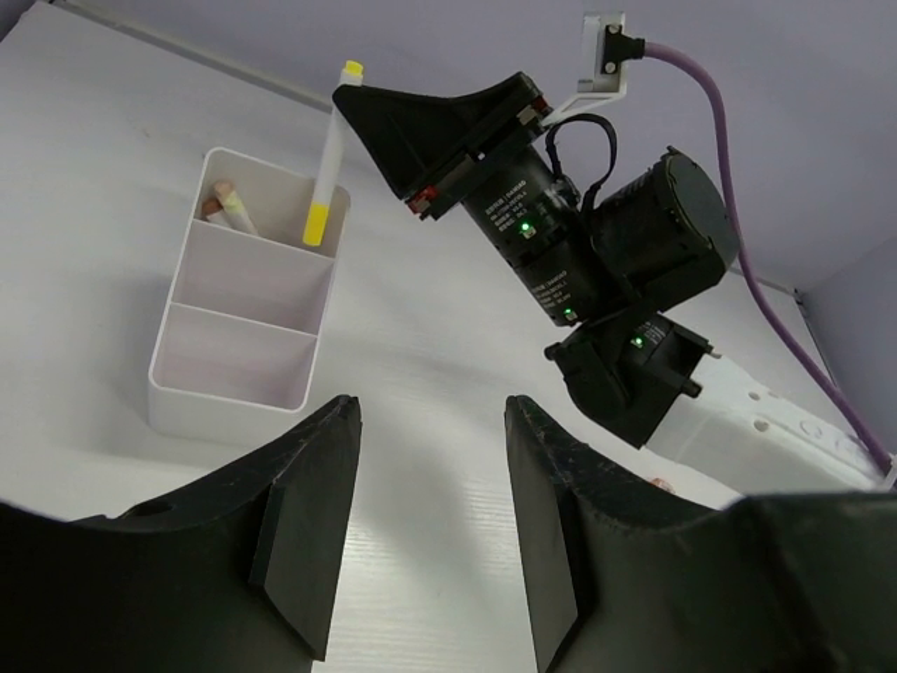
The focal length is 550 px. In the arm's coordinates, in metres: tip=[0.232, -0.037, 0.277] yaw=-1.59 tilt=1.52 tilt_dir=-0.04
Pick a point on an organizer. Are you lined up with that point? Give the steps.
Organizer: at (231, 368)
Going straight down, the gripper lands at: (263, 595)
Error right in the image ≈ -0.055 m
Error up in the image ≈ 0.140 m
Image right, in the arm's axes = (cos(yaw), sin(yaw)) = (cos(-1.59), sin(-1.59)) = (-0.019, -1.000)
Image up, in the arm's axes = (-sin(yaw), cos(yaw)) = (1.000, -0.019)
Move = error right · image right + error up · image up = -0.055 · (-0.019, -1.000) + 0.140 · (1.000, -0.019) = (0.141, 0.052) m
Goal = tip + move = (0.232, -0.037) + (0.141, 0.052) = (0.373, 0.015) m
Distance to move = √(0.141² + 0.052²) = 0.150 m
Lined up (within 0.02 m)? 0.150 ≥ 0.02, so no
